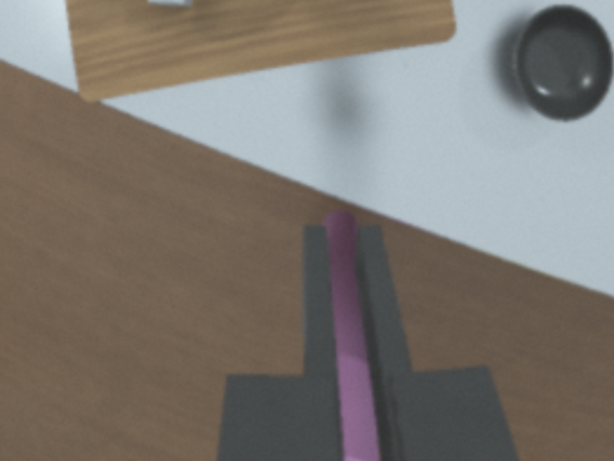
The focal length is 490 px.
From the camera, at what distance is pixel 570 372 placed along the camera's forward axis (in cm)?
145.6

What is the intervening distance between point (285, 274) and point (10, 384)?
4.023 feet

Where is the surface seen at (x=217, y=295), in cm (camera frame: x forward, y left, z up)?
(141.8, 25.7, -19.2)

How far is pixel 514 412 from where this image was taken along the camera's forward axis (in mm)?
1515

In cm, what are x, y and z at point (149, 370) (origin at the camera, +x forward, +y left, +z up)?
(153.5, 50.8, -47.5)

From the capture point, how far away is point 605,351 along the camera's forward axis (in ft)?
4.679

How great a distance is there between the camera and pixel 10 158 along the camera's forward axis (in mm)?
1329

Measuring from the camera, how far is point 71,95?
1250 millimetres

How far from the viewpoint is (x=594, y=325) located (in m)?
1.394

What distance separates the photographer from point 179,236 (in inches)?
53.74

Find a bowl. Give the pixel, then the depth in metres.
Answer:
(563, 62), 0.355 metres

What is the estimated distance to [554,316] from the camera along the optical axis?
1.386 metres
